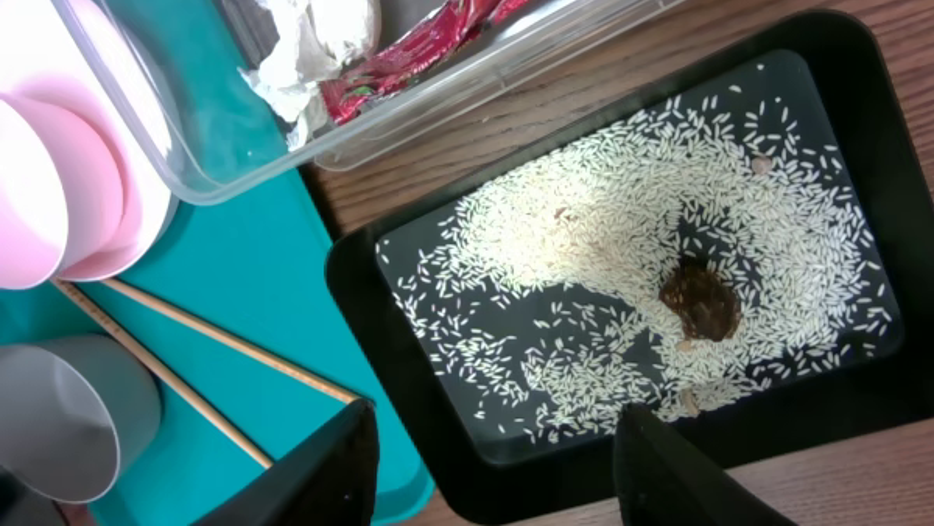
what's the in-plane offset to the pale pink bowl at (78, 150) from the tool tip's line
I need it in metres.
Answer:
left: 0.242 meters, up: 0.000 meters
What's the approach-axis offset to the black tray at (908, 386) from the fingertips, in metres?
Answer:
roughly 0.127 meters
how much to nudge the hand left or right for the black tray at (908, 386)
I need it in metres.
Answer:
right: 0.206 meters
